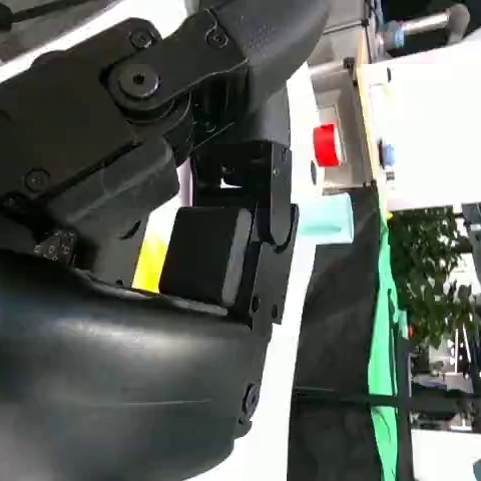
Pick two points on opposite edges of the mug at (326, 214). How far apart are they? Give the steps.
Real size ≈ 7.8 cm
Edges: (326, 195), (326, 244)
Size in the image = 244 - 195 = 49 px
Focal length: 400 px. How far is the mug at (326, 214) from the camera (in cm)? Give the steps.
Distance from the camera = focal length × real size / size in the image = 400 × 7.8 / 49 = 63.7 cm
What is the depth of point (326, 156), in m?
0.88
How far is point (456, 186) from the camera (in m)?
2.42
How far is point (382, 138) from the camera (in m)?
2.29
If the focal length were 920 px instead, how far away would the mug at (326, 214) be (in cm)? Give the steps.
Distance from the camera = focal length × real size / size in the image = 920 × 7.8 / 49 = 146.4 cm
